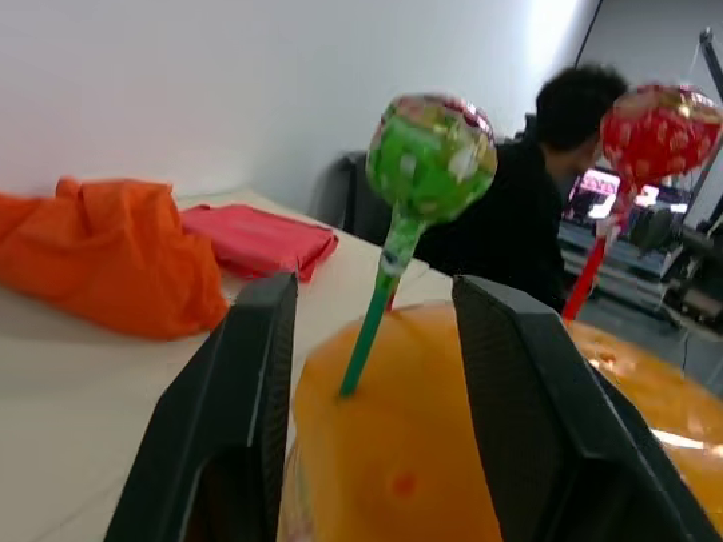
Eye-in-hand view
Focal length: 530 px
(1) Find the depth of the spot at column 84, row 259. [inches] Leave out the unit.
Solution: 16.2
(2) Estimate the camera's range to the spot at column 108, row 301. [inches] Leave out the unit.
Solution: 16.3
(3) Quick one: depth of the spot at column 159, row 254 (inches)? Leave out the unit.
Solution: 16.8
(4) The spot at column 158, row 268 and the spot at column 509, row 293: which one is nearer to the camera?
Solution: spot at column 509, row 293
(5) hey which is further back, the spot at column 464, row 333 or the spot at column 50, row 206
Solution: spot at column 50, row 206
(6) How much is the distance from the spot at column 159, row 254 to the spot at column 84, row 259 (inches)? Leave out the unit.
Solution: 2.3
